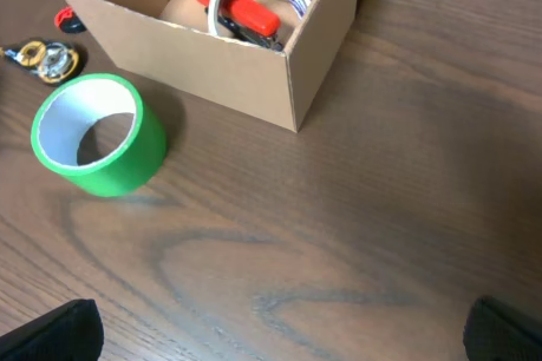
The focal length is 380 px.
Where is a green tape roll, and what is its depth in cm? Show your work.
Pixel: (97, 96)
Edge pixels: (54, 91), (145, 182)
Size in the image = sqrt((145 - 54)^2 + (182 - 91)^2) = 129 px
Actual size ≈ 10.0 cm
Depth = focal length * actual size / size in the image = 380 * 10.0 / 129 = 29.5 cm
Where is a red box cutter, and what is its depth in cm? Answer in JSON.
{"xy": [252, 15], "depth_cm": 32.1}
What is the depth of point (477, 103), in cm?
32.0
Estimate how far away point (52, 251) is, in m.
0.307
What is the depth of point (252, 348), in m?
0.268
